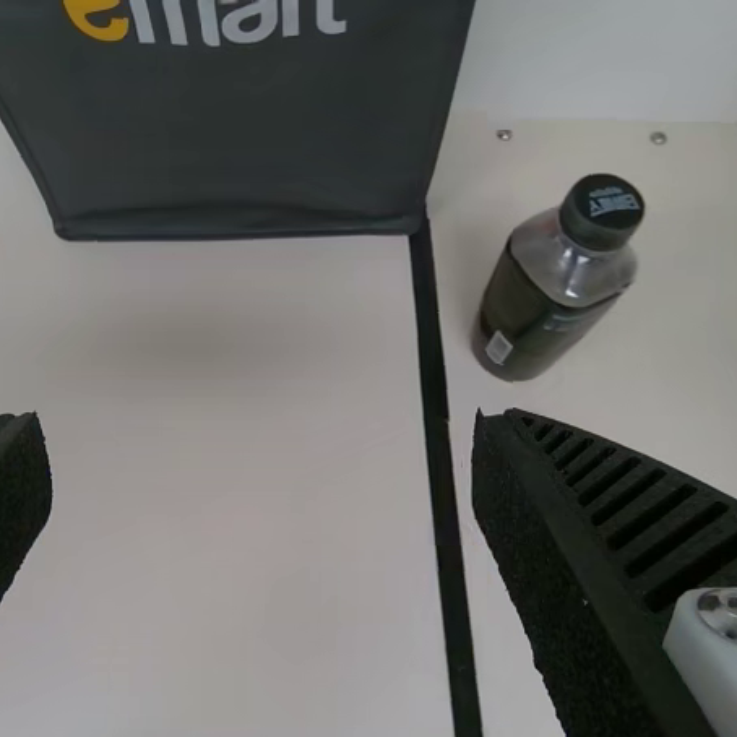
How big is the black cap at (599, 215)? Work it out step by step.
Actual size: about 4.0 cm
Edge pixels: (580, 245), (623, 180)
Size in pixels = sqrt((623 - 580)^2 + (245 - 180)^2) = 78 px
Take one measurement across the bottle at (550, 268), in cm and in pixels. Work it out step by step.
Actual size: about 7.3 cm
Edge pixels: (513, 231), (599, 317)
Size in pixels = sqrt((599 - 513)^2 + (317 - 231)^2) = 122 px
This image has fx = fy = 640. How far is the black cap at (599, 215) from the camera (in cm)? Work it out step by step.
Distance = focal length * actual size / size in pixels = 640 * 4.0 / 78 = 32.8 cm
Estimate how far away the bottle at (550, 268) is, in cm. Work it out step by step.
Distance = focal length * actual size / size in pixels = 640 * 7.3 / 122 = 38.3 cm
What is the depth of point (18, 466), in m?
0.106
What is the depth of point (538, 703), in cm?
38.3
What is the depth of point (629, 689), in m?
0.062
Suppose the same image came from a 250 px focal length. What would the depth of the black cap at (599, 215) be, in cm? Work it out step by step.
Distance = focal length * actual size / size in pixels = 250 * 4.0 / 78 = 12.8 cm
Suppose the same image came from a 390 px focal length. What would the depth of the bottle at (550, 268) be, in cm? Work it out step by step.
Distance = focal length * actual size / size in pixels = 390 * 7.3 / 122 = 23.3 cm
